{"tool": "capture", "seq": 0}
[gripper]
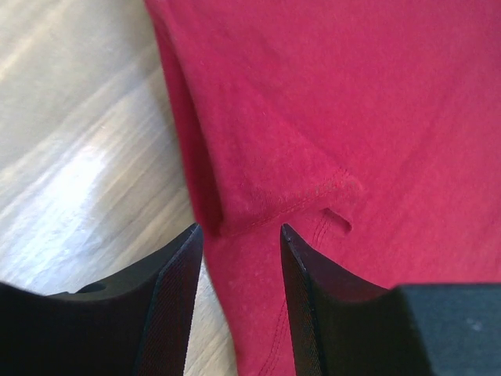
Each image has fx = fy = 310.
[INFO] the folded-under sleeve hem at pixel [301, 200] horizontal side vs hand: right
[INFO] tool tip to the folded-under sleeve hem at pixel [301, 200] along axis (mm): 24
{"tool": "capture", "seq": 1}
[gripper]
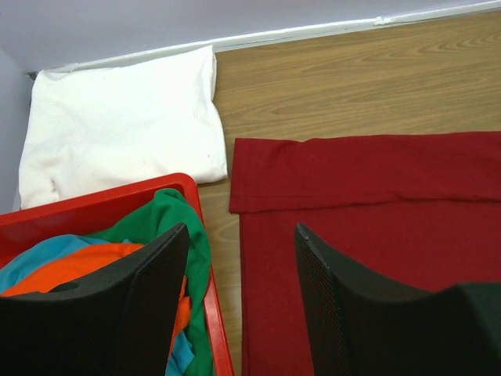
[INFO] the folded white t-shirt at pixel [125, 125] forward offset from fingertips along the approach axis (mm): 257
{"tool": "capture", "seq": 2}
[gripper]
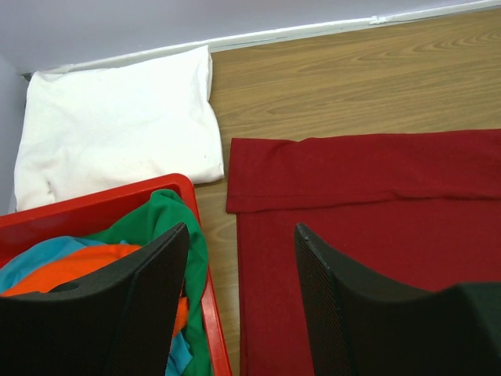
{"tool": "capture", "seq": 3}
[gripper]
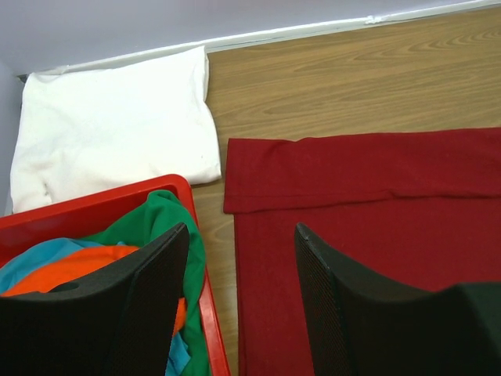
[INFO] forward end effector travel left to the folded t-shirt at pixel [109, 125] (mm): 256
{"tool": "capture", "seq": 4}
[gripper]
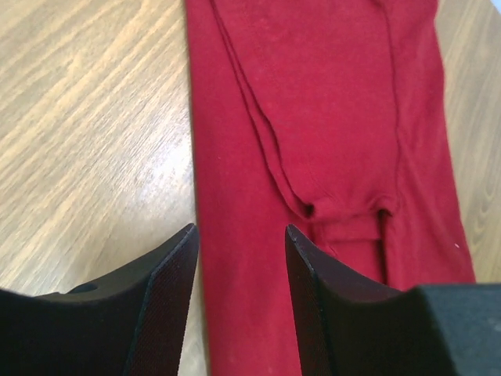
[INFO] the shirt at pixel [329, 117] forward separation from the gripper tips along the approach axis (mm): 127
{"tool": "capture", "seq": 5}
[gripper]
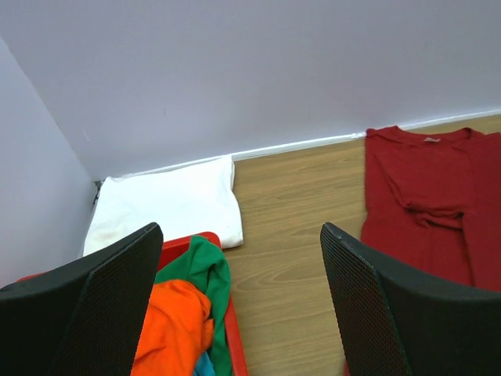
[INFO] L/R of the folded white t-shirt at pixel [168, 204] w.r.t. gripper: left
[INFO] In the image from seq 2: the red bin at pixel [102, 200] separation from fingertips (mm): 224
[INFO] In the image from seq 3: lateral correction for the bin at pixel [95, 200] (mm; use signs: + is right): -157
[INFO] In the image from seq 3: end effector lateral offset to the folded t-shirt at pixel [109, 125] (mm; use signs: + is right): -189
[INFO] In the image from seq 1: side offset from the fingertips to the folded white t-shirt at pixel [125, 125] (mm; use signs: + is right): -168
